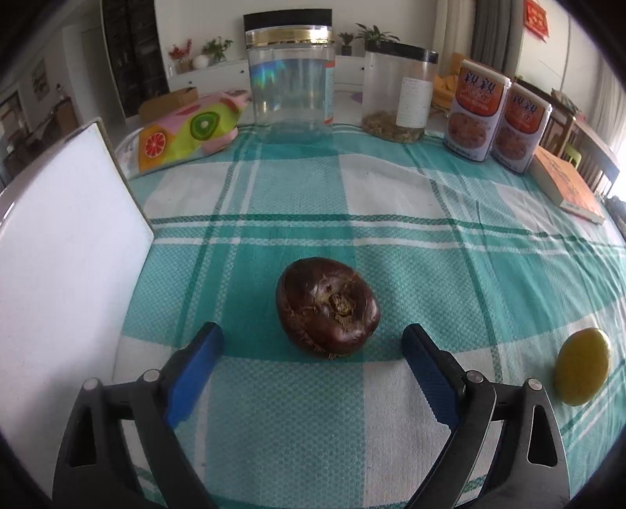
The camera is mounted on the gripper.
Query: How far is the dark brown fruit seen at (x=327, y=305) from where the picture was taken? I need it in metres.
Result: About 0.096 m.
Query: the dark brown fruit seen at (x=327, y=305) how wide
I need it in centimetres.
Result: That'd be about 4.6 cm.
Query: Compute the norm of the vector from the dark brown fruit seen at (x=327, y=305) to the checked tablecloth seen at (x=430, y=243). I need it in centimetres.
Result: Around 9.5 cm.
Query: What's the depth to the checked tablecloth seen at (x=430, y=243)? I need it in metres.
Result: 0.148 m from the camera.
